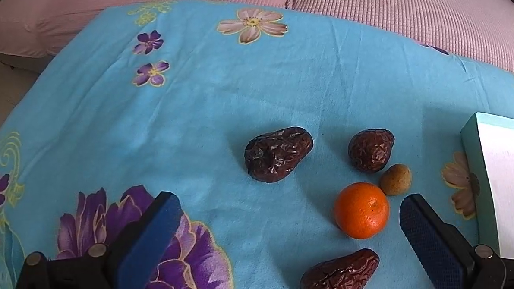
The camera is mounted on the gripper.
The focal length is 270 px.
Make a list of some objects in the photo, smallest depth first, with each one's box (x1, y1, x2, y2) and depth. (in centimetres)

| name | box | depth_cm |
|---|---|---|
| dried red date | [244, 127, 313, 183] | 17.8 |
| brown longan | [379, 164, 412, 196] | 18.0 |
| dried red date | [348, 129, 395, 173] | 18.6 |

